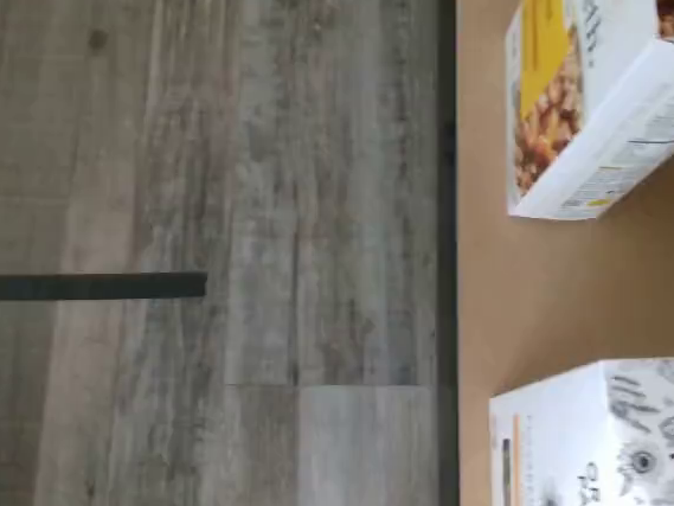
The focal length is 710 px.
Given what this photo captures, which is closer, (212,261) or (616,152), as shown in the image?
(616,152)

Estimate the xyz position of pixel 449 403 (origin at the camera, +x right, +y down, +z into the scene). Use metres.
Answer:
(0.079, 0.105, 0.493)

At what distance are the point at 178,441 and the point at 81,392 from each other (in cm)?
7.5

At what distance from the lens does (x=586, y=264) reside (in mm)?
449

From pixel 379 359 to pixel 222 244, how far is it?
0.466 ft

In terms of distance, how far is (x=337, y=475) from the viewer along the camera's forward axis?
1.574ft

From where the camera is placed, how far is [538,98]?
1.298 ft

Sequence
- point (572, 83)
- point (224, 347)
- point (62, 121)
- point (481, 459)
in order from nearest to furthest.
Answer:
point (572, 83), point (481, 459), point (224, 347), point (62, 121)

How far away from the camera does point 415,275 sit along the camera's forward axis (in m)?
0.522

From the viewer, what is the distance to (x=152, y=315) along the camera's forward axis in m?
0.508

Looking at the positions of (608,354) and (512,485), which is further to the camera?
(608,354)

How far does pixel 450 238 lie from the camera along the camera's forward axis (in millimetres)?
522

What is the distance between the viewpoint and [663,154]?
1.169ft

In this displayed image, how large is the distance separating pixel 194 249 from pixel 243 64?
0.155 meters

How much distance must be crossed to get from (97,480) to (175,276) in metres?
0.145

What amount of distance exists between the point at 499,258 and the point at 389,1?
258mm

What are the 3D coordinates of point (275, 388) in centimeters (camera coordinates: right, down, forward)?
(-4.3, 9.4, 49.5)

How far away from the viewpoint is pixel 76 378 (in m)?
0.495

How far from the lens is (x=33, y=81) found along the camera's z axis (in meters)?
0.560

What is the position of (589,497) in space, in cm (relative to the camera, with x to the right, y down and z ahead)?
(9.3, 9.0, 26.0)

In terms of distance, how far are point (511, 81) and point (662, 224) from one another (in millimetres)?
135

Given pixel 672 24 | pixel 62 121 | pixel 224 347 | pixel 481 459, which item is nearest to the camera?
pixel 672 24

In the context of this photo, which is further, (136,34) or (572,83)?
(136,34)
